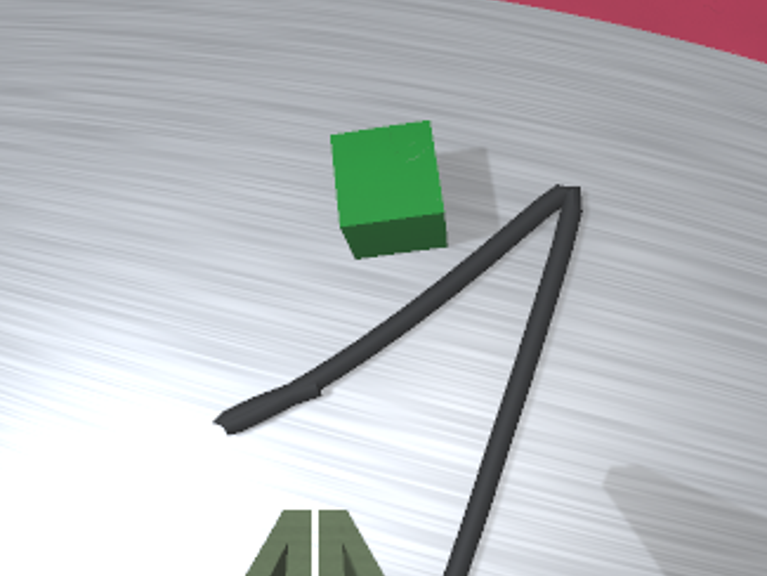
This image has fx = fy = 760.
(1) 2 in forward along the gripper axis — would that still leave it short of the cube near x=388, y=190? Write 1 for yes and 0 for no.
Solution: 1
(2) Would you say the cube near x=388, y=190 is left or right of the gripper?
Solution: I'd say right.
